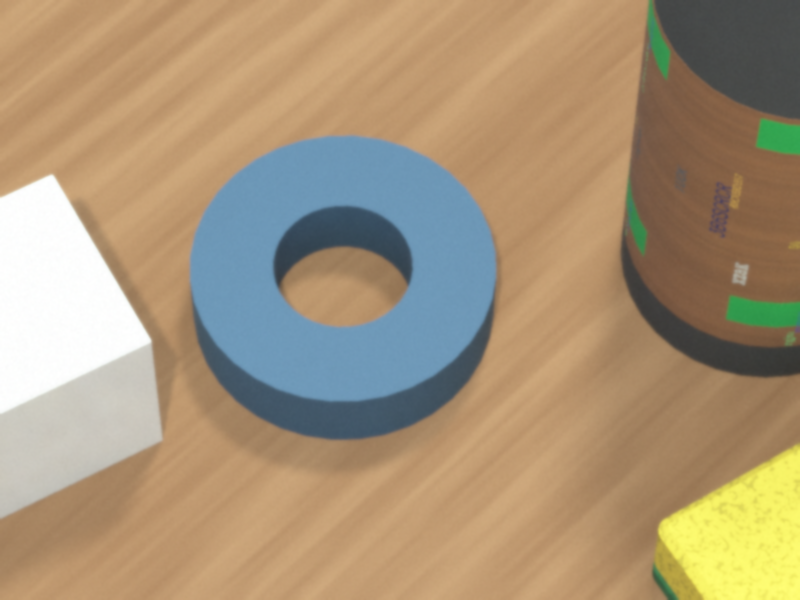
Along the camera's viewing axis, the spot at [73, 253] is 78.6 cm out.
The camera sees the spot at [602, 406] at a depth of 82.3 cm.
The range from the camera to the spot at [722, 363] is 82.4 cm.
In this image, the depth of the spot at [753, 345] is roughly 81.3 cm.
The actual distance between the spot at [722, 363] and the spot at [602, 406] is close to 2.9 cm.
